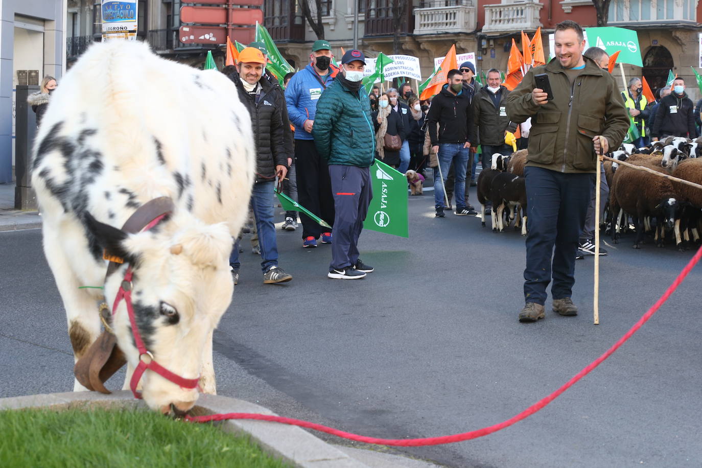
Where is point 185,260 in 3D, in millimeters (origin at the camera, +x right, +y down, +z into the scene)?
(-655, 106, 3734)

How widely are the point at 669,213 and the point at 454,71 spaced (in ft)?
18.2

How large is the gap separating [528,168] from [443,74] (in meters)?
14.8

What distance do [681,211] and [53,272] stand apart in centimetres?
984

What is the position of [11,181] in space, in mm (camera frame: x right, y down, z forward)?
(-7640, -1179, 21266)

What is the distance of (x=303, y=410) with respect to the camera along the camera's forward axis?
5547mm

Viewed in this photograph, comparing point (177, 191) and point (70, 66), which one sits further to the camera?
point (70, 66)

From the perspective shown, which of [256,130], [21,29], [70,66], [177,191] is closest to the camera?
[177,191]

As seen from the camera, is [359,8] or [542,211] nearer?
[542,211]

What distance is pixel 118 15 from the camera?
1420 centimetres

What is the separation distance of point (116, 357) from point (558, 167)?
4765 mm

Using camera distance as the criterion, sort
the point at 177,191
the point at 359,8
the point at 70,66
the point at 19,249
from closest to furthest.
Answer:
1. the point at 177,191
2. the point at 70,66
3. the point at 19,249
4. the point at 359,8

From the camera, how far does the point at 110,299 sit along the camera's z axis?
4008 mm

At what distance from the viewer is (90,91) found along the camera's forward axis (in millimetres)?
4598

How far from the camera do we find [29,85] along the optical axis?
17.5 meters

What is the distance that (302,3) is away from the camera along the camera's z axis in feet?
174

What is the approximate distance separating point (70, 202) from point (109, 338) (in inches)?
25.4

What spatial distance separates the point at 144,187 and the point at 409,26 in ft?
160

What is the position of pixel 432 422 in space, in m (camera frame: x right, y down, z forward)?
(0.46, 1.07, 5.34)

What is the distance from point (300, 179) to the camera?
12.6 m

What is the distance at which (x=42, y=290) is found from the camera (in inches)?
366

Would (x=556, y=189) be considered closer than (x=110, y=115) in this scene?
No

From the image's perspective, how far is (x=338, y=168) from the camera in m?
10.0
